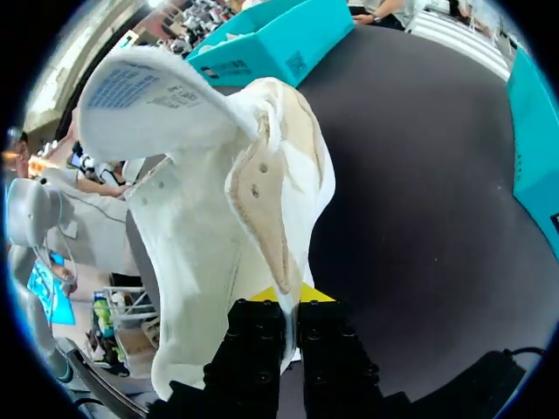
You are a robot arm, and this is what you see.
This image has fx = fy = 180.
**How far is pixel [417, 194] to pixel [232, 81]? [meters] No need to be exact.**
0.46 m.

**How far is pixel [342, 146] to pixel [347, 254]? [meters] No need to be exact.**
0.14 m.

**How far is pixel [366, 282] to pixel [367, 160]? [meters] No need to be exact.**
0.15 m.

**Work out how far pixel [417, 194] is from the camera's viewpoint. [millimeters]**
180 mm.

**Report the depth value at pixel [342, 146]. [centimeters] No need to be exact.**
23 cm.

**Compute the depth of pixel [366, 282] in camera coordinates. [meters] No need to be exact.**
0.19 m.

